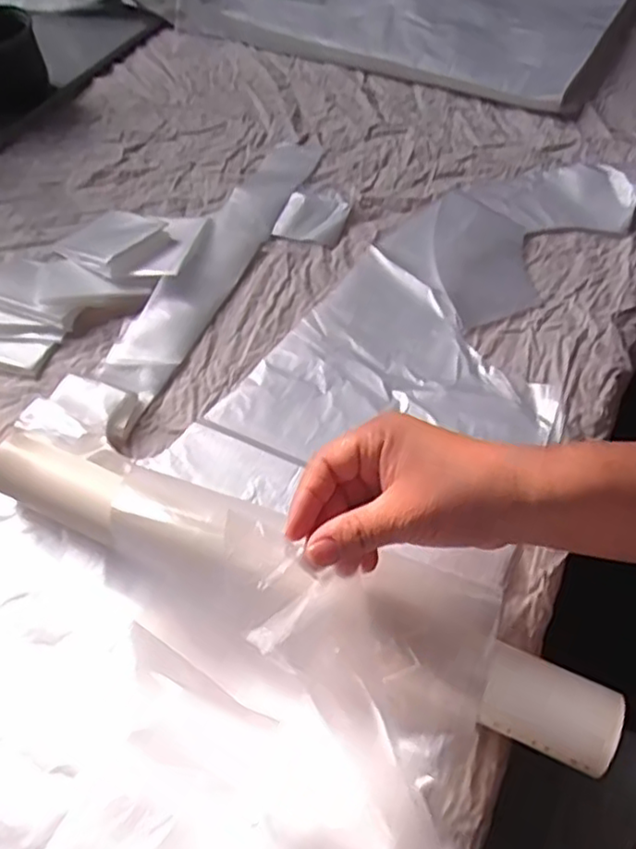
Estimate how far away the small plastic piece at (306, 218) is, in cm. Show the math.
Endpoints: (278, 218), (347, 218)
True size ≈ 6.0 cm
Apparent size = 347 − 278 = 69 px
Focal length ≈ 660 px
Depth = focal length × true size ÷ apparent size = 660 × 6.0 ÷ 69 = 57.4 cm
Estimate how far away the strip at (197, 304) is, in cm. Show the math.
Endpoints: (320, 146), (110, 435)
True size ≈ 28.7 cm
Apparent size = √((320 − 110)² + (435 − 146)²) = 357 px
Depth = focal length × true size ÷ apparent size = 660 × 28.7 ÷ 357 = 53.1 cm
